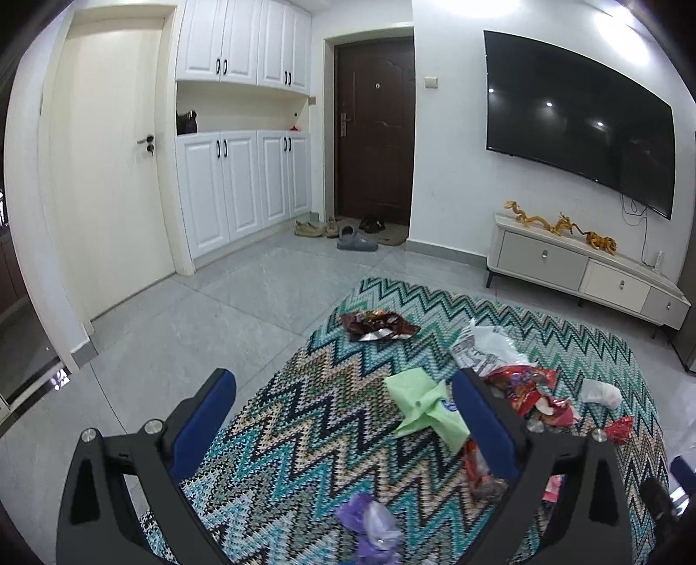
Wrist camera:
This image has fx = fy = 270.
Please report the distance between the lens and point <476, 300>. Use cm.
approx. 44.2 cm
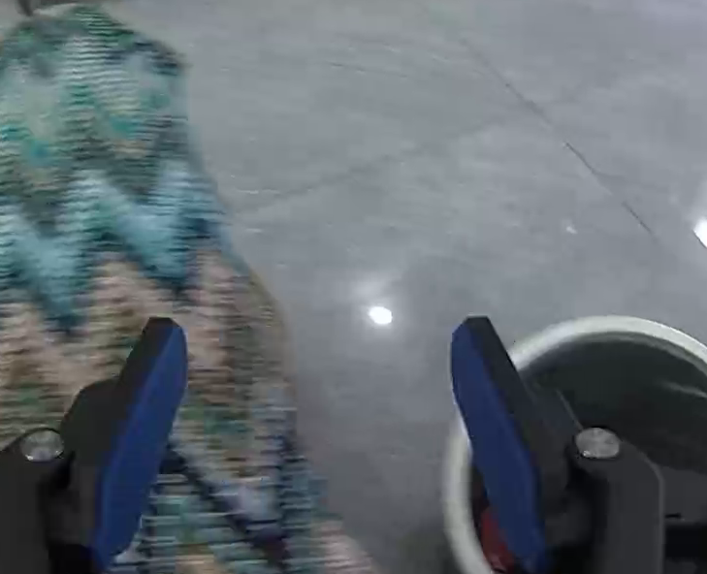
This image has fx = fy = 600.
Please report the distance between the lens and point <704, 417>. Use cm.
approx. 40.6 cm
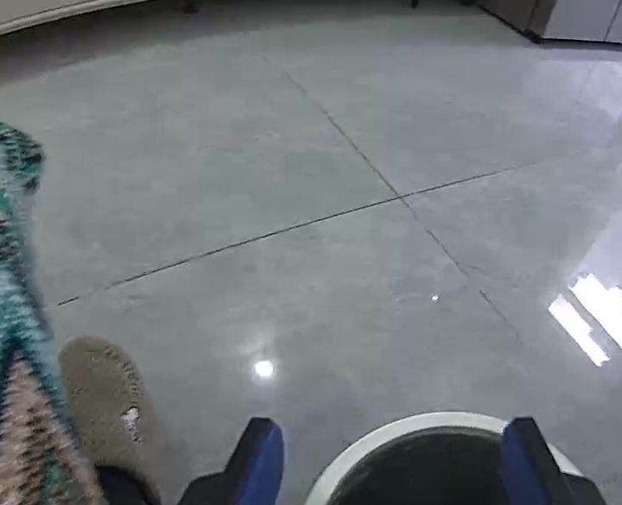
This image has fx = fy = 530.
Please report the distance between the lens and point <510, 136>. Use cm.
approx. 120.2 cm
